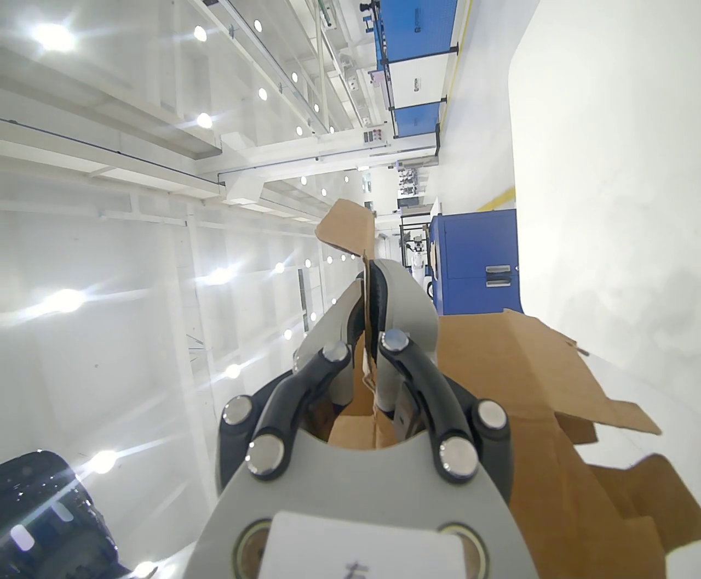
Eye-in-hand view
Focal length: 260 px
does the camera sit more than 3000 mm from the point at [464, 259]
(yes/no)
No

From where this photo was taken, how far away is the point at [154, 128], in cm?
I'd estimate 340.9 cm.

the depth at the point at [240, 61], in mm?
About 4648 mm.

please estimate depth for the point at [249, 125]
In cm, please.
Close to 490.1 cm.

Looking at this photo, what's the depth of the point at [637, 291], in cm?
About 29.3 cm from the camera.

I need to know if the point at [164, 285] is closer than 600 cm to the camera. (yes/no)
Yes

